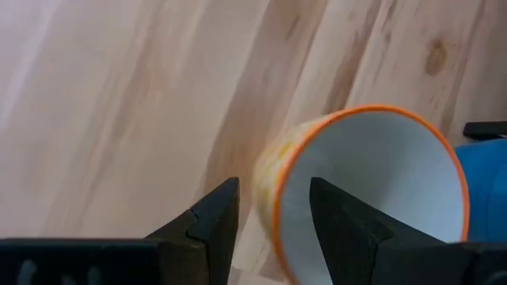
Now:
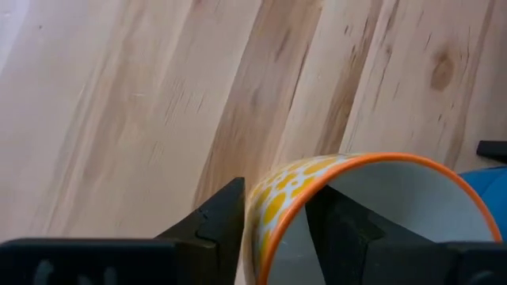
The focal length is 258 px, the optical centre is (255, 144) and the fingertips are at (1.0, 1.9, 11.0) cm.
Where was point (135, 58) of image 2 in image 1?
[161, 33]
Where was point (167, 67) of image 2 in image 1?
[189, 43]
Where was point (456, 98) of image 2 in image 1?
[447, 83]
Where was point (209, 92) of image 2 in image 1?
[225, 67]
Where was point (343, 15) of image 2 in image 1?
[348, 3]
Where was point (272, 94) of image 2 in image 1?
[281, 71]
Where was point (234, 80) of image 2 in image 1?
[248, 58]
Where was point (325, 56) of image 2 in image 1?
[331, 39]
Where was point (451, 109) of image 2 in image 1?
[443, 92]
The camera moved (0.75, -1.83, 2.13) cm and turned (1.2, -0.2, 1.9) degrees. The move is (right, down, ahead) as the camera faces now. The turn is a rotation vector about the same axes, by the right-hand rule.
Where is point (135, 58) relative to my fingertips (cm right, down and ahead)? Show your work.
Same point in image 1: (161, 33)
Lens distortion: small
With the camera's turn undone = (161, 33) rotated by (-1.2, 0.2, -1.9) degrees = (159, 43)
Shift in x = 159 - 135 = 24 px
Pixels from centre = 159 - 255 = -96 px
Depth = (focal length * move right - pixels from centre * move ahead) / shift = (258 * 0.75 - (-96) * 2.13) / 24 = (193.5 - (-204.48)) / 24 = 397.98 / 24 = 16.6 cm
Right of the camera = (x - centre x) * depth / focal length = (135 - 255) * 16.6 / 258 = -7.7 cm
Down from the camera = (y - centre y) * depth / focal length = (58 - 144) * 16.6 / 258 = -5.5 cm
Offset = (right, down, depth) - fingertips = (-7.7, -5.5, 16.6) - (1.0, 1.9, 11.0) = (-8.7, -7.4, 5.6) cm
Between the fingers? no
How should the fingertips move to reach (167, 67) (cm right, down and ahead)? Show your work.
Same point in image 1: (189, 43)
Lens distortion: small
With the camera's turn undone = (189, 43) rotated by (-1.2, 0.2, -1.9) degrees = (187, 51)
Shift in x = 187 - 167 = 20 px
Pixels from centre = 187 - 255 = -68 px
Depth = (focal length * move right - pixels from centre * move ahead) / shift = (258 * 0.75 - (-68) * 2.13) / 20 = (193.5 - (-144.84)) / 20 = 338.34 / 20 = 16.9 cm
Right of the camera = (x - centre x) * depth / focal length = (167 - 255) * 16.9 / 258 = -5.8 cm
Down from the camera = (y - centre y) * depth / focal length = (67 - 144) * 16.9 / 258 = -5.0 cm
Offset = (right, down, depth) - fingertips = (-5.8, -5.0, 16.9) - (1.0, 1.9, 11.0) = (-6.8, -6.9, 5.9) cm
Between the fingers? no
